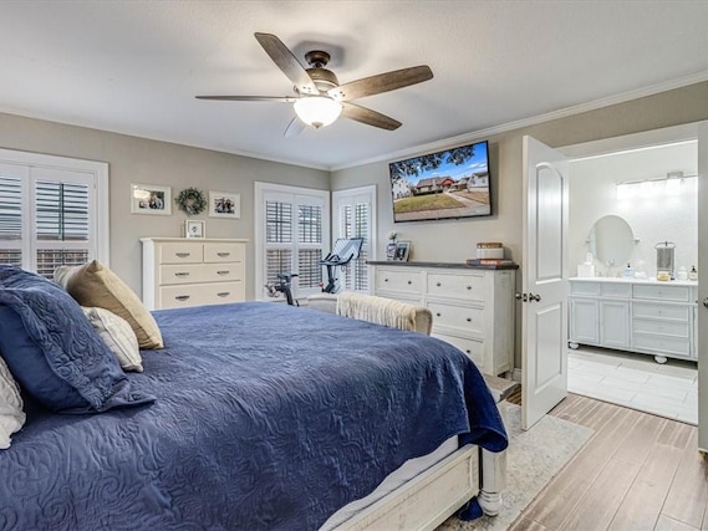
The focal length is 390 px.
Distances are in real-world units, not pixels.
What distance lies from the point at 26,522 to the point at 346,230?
4866mm

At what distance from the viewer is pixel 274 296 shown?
4903 mm

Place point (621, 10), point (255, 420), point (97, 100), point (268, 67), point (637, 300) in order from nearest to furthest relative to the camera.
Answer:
point (255, 420) → point (621, 10) → point (268, 67) → point (97, 100) → point (637, 300)

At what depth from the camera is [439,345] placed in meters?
1.69

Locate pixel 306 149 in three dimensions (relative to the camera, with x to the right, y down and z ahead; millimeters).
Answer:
(-568, -1379, 4590)

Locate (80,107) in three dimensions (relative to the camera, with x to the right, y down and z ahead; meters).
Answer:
(-2.28, -1.31, 3.17)

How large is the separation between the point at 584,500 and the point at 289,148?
161 inches

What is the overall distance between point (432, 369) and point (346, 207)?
4096mm

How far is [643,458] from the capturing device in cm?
236

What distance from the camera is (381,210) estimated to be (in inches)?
196

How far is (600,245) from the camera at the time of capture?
5.23 metres

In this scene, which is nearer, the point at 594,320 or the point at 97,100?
the point at 97,100

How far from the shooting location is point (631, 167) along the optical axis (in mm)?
5001

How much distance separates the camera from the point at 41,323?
917mm

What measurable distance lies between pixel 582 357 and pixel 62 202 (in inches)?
225

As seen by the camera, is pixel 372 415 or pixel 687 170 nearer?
pixel 372 415

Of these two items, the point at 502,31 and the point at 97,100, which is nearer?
the point at 502,31

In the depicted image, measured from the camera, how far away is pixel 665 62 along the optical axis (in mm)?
2500

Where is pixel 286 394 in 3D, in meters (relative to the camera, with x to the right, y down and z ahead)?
(-0.20, 0.38, 1.14)

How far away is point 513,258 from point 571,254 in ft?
6.98

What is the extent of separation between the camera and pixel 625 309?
4455mm

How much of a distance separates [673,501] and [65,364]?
268 centimetres

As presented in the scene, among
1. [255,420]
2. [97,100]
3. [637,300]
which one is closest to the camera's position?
[255,420]
